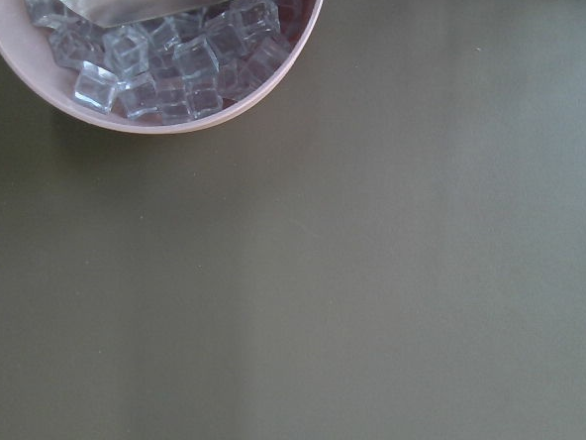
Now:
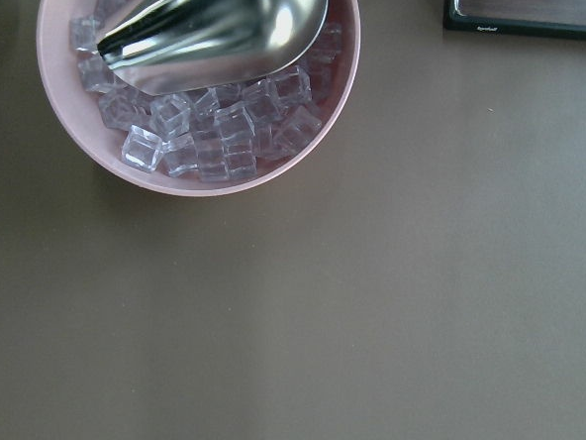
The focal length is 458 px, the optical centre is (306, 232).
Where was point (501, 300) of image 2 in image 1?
[488, 254]
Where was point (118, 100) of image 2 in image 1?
[69, 36]
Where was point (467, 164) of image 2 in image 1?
[453, 108]
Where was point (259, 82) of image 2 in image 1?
[223, 14]
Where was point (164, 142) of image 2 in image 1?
[121, 81]
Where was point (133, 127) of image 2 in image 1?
[84, 63]
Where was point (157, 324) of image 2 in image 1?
[125, 282]
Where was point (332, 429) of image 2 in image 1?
[310, 390]
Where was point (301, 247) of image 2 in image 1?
[276, 199]
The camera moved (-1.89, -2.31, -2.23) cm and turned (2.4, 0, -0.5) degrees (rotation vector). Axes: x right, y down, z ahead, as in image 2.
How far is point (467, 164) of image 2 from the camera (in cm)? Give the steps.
Same point in image 1: (453, 108)
Lens distortion: small
Corrected for the turn = (453, 108) rotated by (-2.4, 0, 0.5) degrees = (452, 130)
Shift in y = 130 - 164 = -34 px
Pixels from centre = 130 - 232 = -102 px
Depth = (focal length × move down - pixels from centre × move ahead) / shift = (458 × (-2.31) - (-102) × (-2.23)) / (-34) = (-1057.98 - 227.46) / (-34) = -1285.44 / (-34) = 37.8 cm
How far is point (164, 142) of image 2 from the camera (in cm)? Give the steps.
Same point in image 1: (121, 81)
Lens distortion: small
Corrected for the turn = (121, 81) rotated by (-2.4, 0, 0.5) degrees = (125, 100)
Shift in y = 100 - 142 = -42 px
Pixels from centre = 100 - 232 = -132 px
Depth = (focal length × move down - pixels from centre × move ahead) / shift = (458 × (-2.31) - (-132) × (-2.23)) / (-42) = (-1057.98 - 294.36) / (-42) = -1352.34 / (-42) = 32.2 cm
